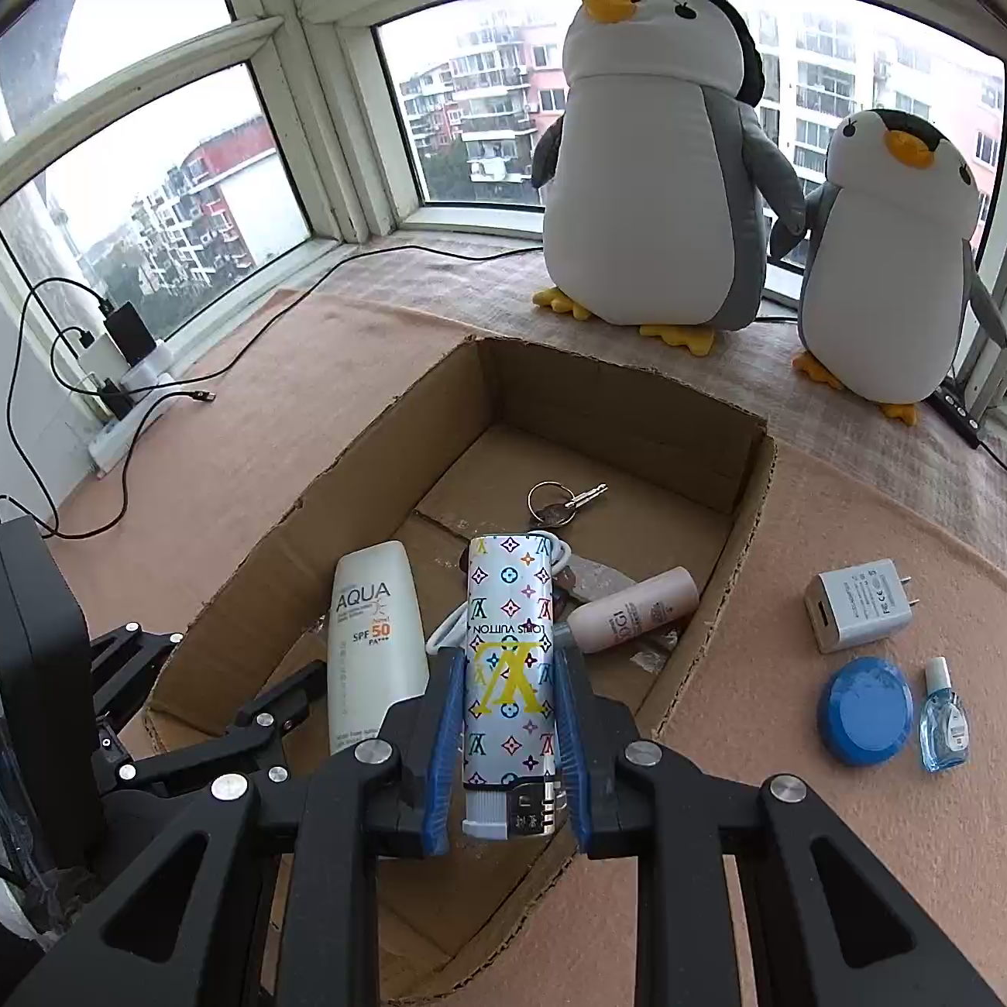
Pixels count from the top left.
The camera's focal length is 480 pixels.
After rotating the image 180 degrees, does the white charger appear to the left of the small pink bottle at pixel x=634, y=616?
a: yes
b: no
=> a
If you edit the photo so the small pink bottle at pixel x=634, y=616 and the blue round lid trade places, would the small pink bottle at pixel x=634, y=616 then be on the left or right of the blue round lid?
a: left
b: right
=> b
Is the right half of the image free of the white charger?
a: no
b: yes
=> a
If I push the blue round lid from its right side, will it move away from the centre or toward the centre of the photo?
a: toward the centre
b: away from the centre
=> a
